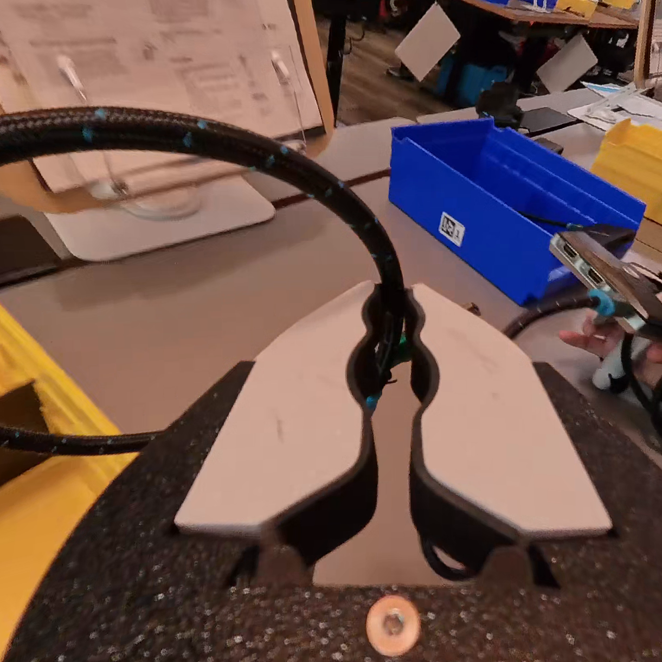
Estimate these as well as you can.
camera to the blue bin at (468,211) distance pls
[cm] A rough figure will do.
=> ~50 cm
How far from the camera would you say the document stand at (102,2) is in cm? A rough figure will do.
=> ~37 cm
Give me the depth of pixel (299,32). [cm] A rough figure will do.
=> ~48 cm
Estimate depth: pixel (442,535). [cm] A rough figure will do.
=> ~7 cm
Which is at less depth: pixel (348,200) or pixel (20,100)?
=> Pixel (348,200)
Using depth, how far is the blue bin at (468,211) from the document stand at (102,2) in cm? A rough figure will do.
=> ~38 cm
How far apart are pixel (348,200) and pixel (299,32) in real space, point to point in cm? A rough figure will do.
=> ~47 cm
